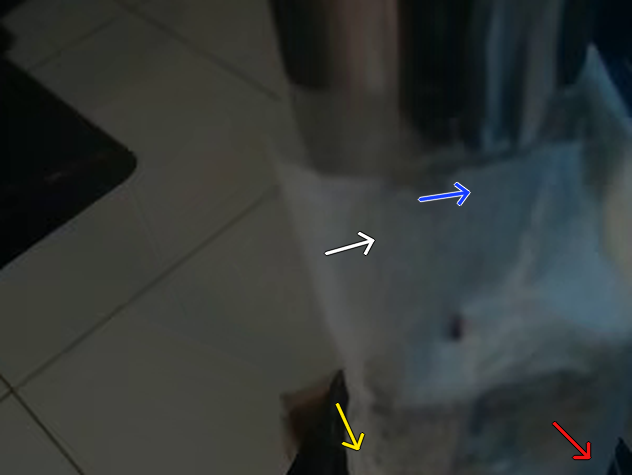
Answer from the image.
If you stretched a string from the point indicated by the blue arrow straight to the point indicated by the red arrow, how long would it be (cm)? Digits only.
2

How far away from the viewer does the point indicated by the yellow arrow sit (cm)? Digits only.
6

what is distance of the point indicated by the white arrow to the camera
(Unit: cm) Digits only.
7

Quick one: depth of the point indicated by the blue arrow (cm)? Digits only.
7

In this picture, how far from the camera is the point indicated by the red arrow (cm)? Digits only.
6

